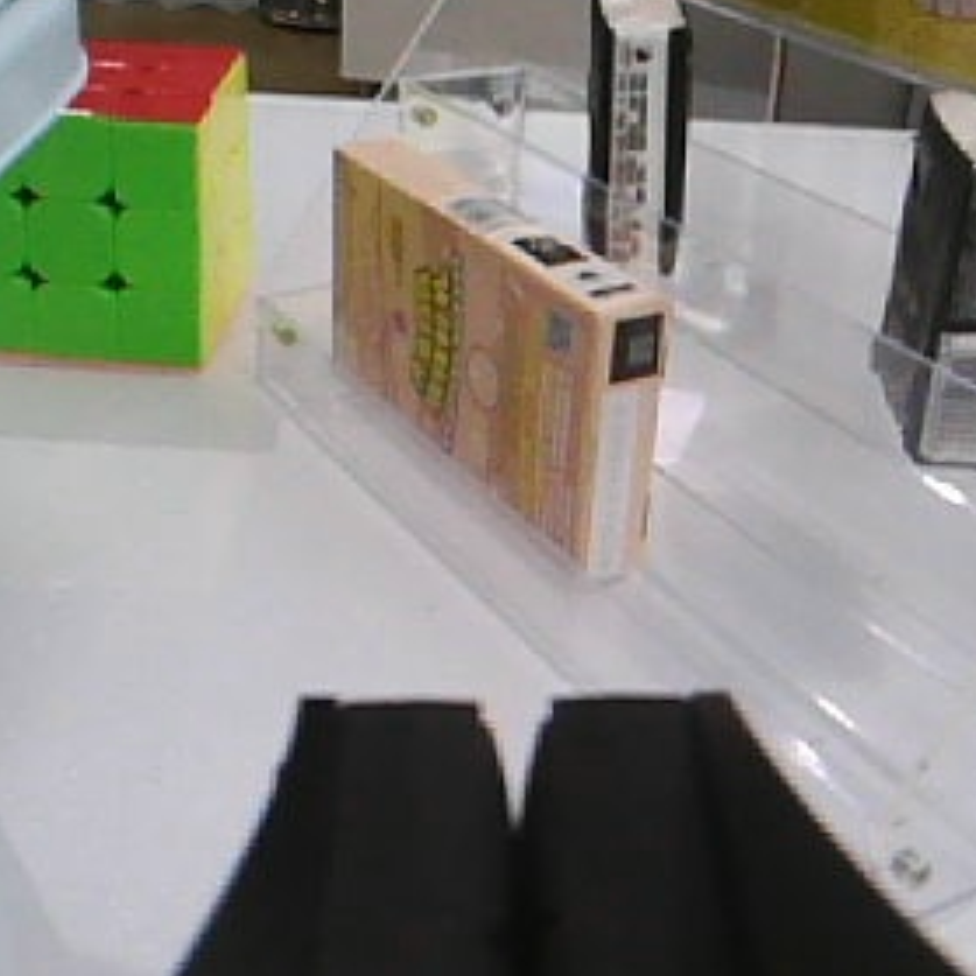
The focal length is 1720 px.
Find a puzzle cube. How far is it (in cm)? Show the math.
Position in the image: (120, 225)
Edge pixels: (118, 43), (118, 362)
Apparent span = 362 - 43 = 319 px
True span ≈ 11.7 cm
Distance from the camera = focal length × true span / apparent span = 1720 × 11.7 / 319 = 63.1 cm
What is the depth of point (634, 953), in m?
0.087
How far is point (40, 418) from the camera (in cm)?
57.0
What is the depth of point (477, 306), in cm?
50.2
